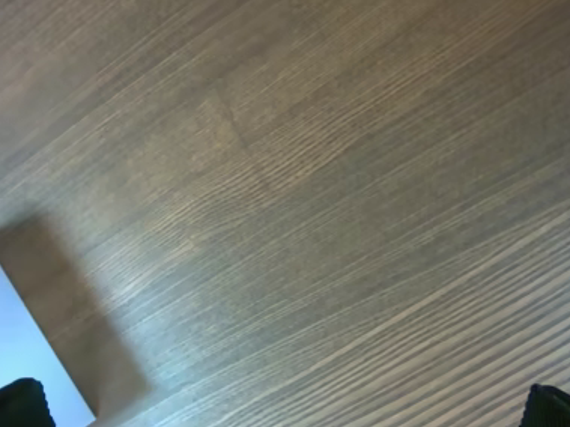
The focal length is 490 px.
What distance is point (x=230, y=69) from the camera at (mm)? 387 mm.
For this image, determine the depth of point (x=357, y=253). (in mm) 356 mm.
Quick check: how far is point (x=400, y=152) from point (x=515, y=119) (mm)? 80 mm.
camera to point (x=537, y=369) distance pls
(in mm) 326 mm.
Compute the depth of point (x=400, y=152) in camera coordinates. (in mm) 355 mm.
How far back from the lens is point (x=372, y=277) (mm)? 353 mm.
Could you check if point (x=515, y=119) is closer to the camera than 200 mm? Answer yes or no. No.
